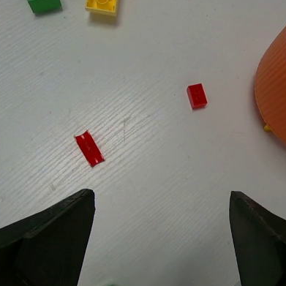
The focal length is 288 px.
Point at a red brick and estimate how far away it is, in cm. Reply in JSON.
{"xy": [197, 95], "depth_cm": 31.6}
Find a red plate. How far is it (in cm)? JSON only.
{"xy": [89, 148], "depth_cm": 28.9}
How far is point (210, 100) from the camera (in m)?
0.33
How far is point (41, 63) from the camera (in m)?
0.30
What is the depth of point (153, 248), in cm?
29.4
